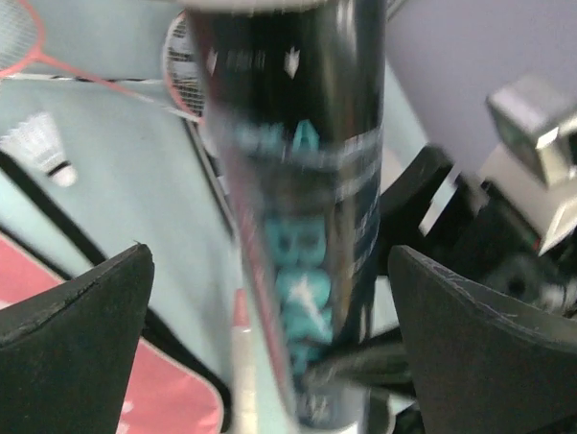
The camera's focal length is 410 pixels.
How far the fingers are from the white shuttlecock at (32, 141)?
15.3 inches

